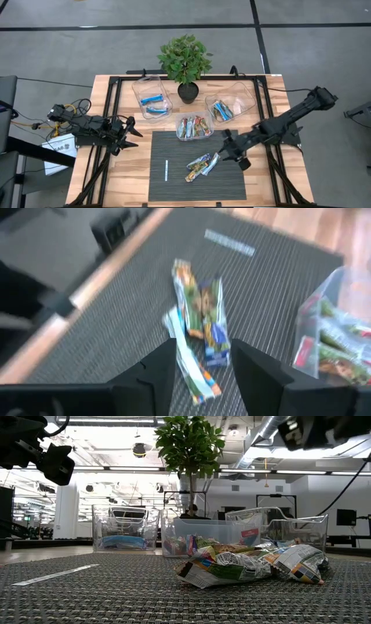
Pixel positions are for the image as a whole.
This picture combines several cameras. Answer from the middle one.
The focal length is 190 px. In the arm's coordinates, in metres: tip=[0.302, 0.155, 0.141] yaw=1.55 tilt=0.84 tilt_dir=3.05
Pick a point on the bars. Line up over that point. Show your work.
Bars: at (199, 326)
Where the gripper would land: (185, 381)
Gap right in the picture ≈ 0.018 m
Gap up in the picture ≈ 0.070 m
Picture right, in the arm's axes = (cos(yaw), sin(yaw)) = (cos(1.55), sin(1.55)) = (0.021, 1.000)
Picture up, in the arm's axes = (-sin(yaw), cos(yaw)) = (-1.000, 0.021)
Move = gap right × picture right + gap up × picture up = 0.018 × (0.021, 1.000) + 0.070 × (-1.000, 0.021) = (-0.070, 0.019) m
Target = tip + move = (0.302, 0.155) + (-0.070, 0.019) = (0.232, 0.174) m
Distance to move = √((-0.070)² + 0.019²) = 0.073 m
Lined up to begin with (within 0.02 m)? 0.073 ≥ 0.02, so no
